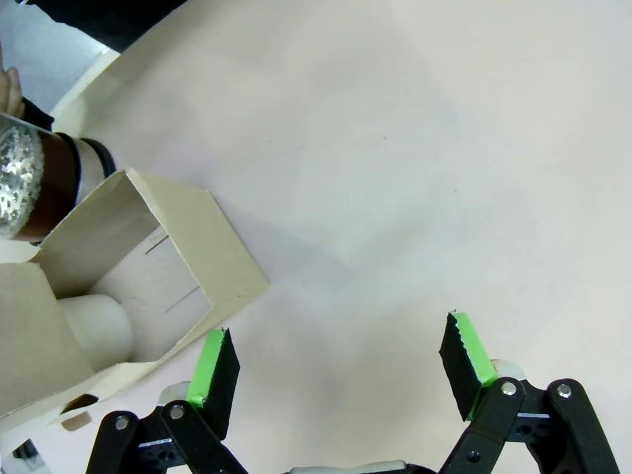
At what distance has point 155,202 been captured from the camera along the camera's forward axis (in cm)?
16.5

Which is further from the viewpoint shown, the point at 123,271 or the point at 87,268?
the point at 123,271

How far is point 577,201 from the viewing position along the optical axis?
0.214 metres

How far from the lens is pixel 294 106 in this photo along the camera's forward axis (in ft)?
0.822

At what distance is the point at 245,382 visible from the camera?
0.244 metres

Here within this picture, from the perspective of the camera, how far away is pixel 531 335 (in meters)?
0.214

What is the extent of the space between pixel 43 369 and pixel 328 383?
0.178m

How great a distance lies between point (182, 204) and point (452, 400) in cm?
21.5

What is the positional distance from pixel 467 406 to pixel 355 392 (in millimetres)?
145

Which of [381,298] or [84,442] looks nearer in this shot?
[381,298]

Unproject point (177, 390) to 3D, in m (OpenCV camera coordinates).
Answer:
(-0.044, 0.048, 0.101)

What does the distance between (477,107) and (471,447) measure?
22.9 cm

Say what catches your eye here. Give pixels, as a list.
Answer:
- clear jug (47, 186)

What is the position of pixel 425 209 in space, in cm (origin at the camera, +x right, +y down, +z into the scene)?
(7.2, -1.8, 23.2)

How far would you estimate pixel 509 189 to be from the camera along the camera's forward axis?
223mm

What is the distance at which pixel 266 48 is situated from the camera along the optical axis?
0.845ft

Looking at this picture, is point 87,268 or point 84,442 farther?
point 84,442

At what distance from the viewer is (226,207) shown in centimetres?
25.4
